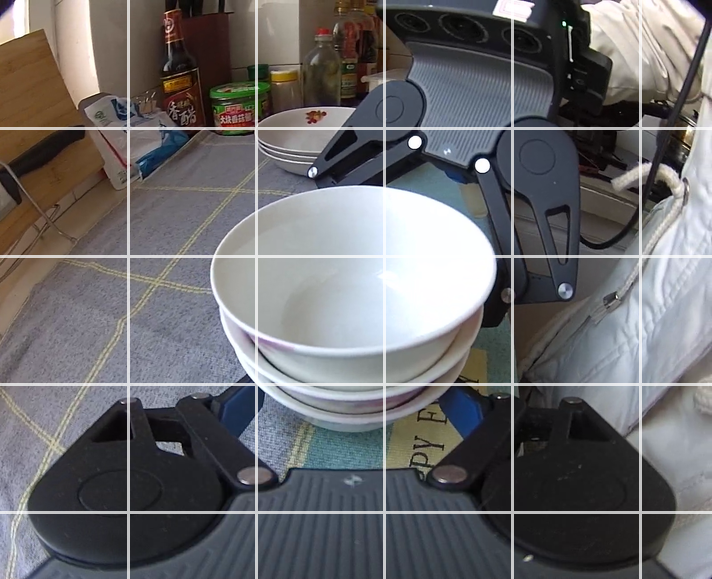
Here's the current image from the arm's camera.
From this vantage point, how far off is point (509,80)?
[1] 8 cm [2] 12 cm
[2] 12 cm
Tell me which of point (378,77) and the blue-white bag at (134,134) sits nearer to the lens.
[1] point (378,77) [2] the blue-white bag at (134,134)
[2] the blue-white bag at (134,134)
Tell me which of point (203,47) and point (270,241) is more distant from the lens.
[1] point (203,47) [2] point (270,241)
[1] point (203,47)
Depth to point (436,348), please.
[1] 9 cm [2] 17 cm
[1] 9 cm
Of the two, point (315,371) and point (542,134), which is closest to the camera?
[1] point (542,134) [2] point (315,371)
[2] point (315,371)
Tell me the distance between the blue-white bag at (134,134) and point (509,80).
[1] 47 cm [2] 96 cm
[1] 47 cm
